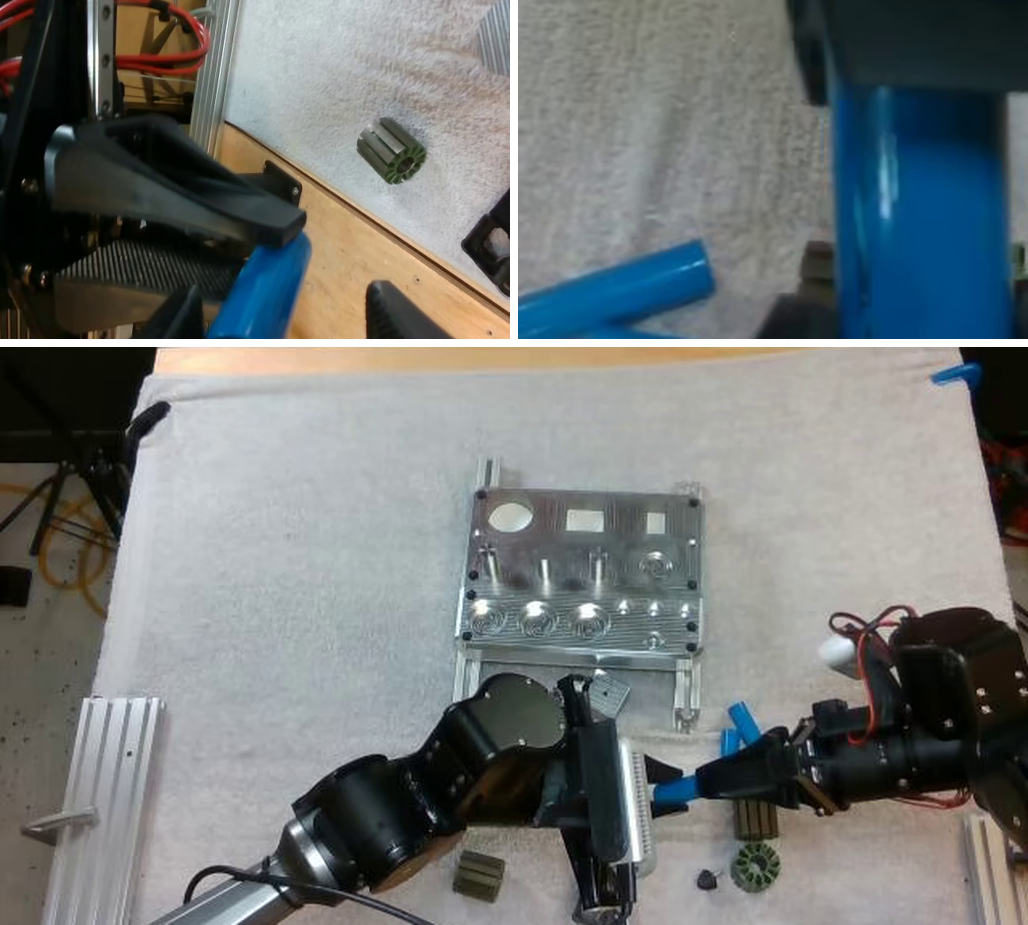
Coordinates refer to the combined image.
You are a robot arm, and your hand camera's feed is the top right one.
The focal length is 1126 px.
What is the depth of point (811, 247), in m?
0.351
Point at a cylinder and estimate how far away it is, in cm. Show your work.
Position in the image: (921, 215)
Edge pixels: (837, 270), (1007, 266)
Size in pixels = sqrt((1007 - 837)^2 + (270 - 266)^2) = 170 px
Physical size ≈ 1.5 cm
Depth = focal length * physical size / size in pixels = 1126 * 1.5 / 170 = 9.9 cm
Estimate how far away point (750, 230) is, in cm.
39.2
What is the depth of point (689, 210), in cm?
39.8
